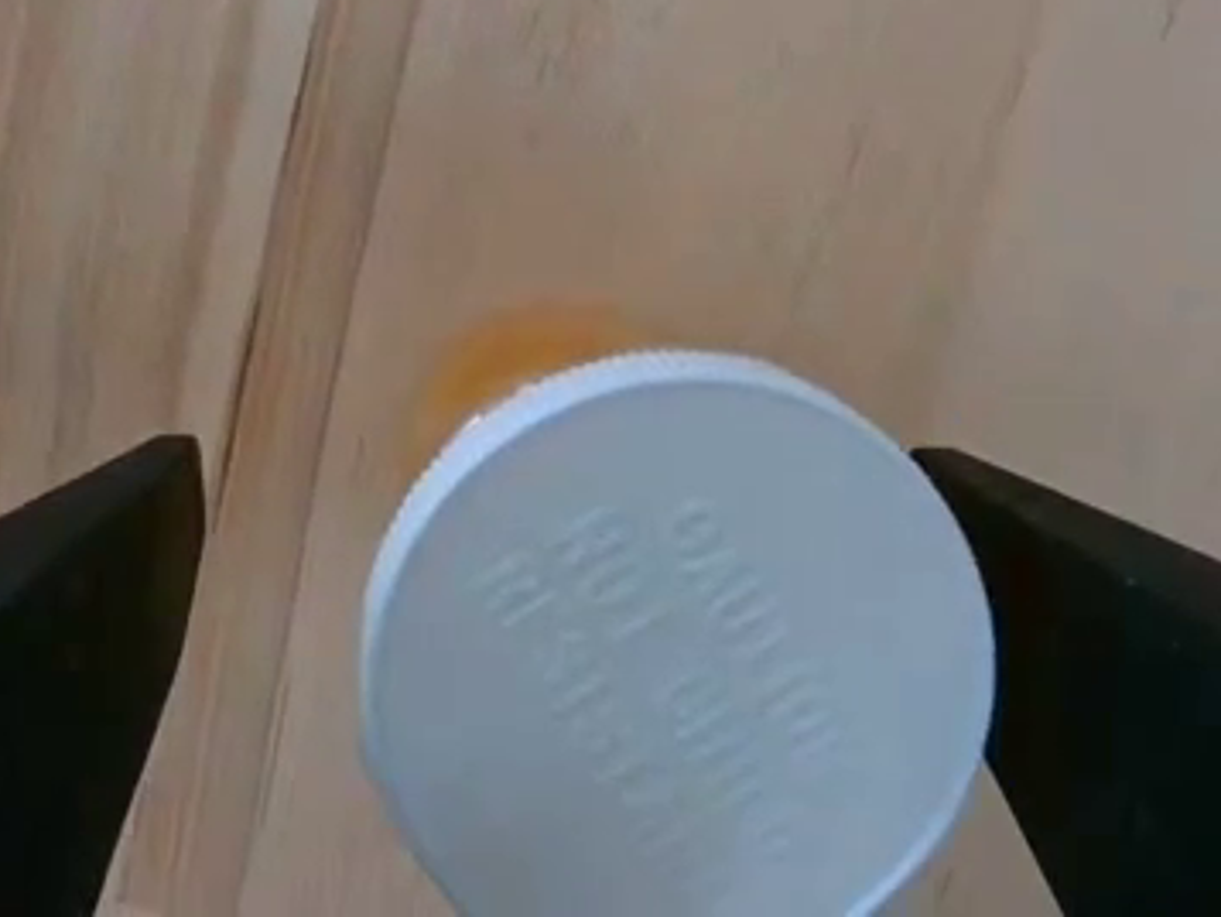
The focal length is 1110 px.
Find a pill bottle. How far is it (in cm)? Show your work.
Position in the image: (675, 627)
Edges: (360, 633), (993, 633)
Apparent span = 993 − 360 = 633 px
Actual span ≈ 4.5 cm
Distance = focal length × actual span / apparent span = 1110 × 4.5 / 633 = 7.9 cm
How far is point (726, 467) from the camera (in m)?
0.077
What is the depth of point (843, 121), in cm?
13.8
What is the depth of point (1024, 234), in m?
0.141
